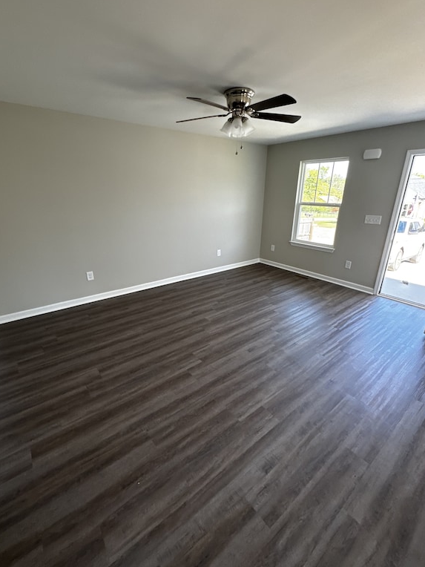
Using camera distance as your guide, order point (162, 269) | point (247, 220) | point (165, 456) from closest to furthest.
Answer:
point (165, 456) → point (162, 269) → point (247, 220)

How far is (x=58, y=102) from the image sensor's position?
8.43 ft

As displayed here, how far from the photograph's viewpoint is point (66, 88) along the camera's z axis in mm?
2231

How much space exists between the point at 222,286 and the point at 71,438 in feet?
9.96

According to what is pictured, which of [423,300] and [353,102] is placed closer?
[353,102]

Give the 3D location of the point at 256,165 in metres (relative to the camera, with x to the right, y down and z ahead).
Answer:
(0.88, -2.40, 5.00)

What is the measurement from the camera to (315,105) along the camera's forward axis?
268 cm

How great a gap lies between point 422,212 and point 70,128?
16.4ft

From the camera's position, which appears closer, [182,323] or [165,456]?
[165,456]

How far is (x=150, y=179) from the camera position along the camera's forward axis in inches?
147

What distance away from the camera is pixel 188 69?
6.16 ft

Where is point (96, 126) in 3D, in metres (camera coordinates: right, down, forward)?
(-1.48, -2.00, 3.11)

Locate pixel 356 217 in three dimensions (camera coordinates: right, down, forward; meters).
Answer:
(2.34, -1.09, 4.07)

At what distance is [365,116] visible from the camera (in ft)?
9.99

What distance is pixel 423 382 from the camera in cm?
225

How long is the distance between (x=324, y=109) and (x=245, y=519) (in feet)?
12.1

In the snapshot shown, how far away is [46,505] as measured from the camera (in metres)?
1.33

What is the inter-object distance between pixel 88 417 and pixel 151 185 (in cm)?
314

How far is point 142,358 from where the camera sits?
249 centimetres

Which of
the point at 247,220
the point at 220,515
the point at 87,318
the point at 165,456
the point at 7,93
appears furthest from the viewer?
the point at 247,220

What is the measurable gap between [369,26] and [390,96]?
1368mm

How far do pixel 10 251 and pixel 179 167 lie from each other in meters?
2.62

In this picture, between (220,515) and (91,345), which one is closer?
(220,515)
